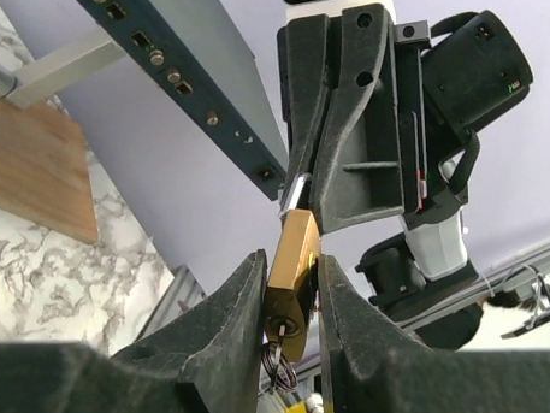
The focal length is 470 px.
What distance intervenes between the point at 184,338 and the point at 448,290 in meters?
0.521

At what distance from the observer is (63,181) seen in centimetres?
68.9

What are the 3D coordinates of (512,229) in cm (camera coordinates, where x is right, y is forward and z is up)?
(45.1, 86.1, -4.3)

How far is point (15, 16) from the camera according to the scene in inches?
31.19

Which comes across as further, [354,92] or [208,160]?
[208,160]

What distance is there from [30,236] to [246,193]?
1.240ft

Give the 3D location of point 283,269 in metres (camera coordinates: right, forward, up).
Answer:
(0.003, 0.132, -0.017)

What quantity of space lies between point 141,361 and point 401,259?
0.543 metres

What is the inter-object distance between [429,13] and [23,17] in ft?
2.169

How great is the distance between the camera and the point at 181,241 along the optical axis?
91.8 cm

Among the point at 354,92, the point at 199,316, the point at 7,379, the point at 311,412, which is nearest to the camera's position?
the point at 7,379

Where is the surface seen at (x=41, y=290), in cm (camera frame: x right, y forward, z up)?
(-27.2, 57.1, -9.9)

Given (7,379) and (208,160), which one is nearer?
(7,379)

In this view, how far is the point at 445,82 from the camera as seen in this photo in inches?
11.24

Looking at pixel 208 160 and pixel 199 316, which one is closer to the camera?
pixel 199 316

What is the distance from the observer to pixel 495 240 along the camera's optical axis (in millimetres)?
871

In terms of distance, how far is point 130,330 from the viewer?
2.278 feet

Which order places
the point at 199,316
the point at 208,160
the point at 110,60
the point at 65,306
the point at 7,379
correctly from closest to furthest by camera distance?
the point at 7,379, the point at 199,316, the point at 110,60, the point at 65,306, the point at 208,160

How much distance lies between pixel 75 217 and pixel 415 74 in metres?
0.571

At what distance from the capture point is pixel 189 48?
1.302 feet

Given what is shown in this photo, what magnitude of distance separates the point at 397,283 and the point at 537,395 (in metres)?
0.561

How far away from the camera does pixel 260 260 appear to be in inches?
5.32

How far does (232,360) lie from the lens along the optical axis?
0.071 meters
